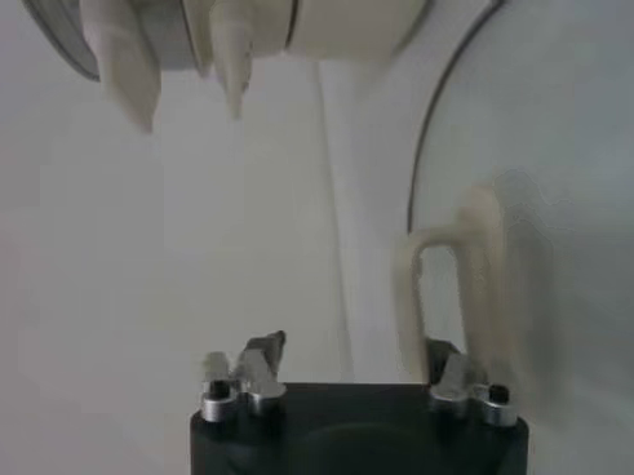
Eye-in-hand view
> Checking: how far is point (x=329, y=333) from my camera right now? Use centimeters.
The range from the camera to point (x=329, y=333) is 58.8 centimeters.
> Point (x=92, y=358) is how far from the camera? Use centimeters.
The range from the camera to point (x=92, y=358) is 55.2 centimeters.
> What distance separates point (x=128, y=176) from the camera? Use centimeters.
The camera sees point (x=128, y=176) at a depth of 55.6 centimeters.
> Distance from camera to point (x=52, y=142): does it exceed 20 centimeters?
Yep.
